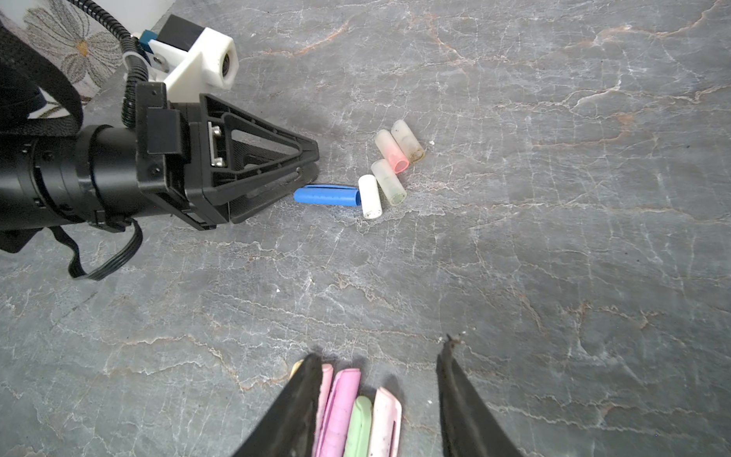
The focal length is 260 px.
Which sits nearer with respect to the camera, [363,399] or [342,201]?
[363,399]

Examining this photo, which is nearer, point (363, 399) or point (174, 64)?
point (363, 399)

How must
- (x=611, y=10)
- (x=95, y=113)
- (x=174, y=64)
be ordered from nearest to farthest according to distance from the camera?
(x=174, y=64) < (x=611, y=10) < (x=95, y=113)

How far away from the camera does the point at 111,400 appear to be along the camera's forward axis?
0.224 metres

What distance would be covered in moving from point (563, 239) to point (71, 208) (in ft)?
1.038

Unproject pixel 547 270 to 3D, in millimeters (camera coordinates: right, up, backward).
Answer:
(122, -26, -174)

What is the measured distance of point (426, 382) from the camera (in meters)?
0.169

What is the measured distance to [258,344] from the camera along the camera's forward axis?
0.208m

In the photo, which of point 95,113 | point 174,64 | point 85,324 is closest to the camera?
point 174,64

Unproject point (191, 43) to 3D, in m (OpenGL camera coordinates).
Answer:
(-0.130, 0.129, -0.197)

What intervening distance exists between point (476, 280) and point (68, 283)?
0.401 metres

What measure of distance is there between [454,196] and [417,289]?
0.248 feet

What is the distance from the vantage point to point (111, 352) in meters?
0.241

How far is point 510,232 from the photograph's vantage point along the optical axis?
7.40 inches

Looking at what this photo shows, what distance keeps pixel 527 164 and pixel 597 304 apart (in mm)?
102

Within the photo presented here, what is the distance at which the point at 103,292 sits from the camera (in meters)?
0.268

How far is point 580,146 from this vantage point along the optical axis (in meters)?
0.197

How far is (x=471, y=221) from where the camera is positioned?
19.9cm

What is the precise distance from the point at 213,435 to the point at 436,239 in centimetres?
20.7

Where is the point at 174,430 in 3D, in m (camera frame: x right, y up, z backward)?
(-0.140, -0.138, -0.201)

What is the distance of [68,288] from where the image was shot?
28.2 centimetres

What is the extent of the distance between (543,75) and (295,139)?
8.77 inches
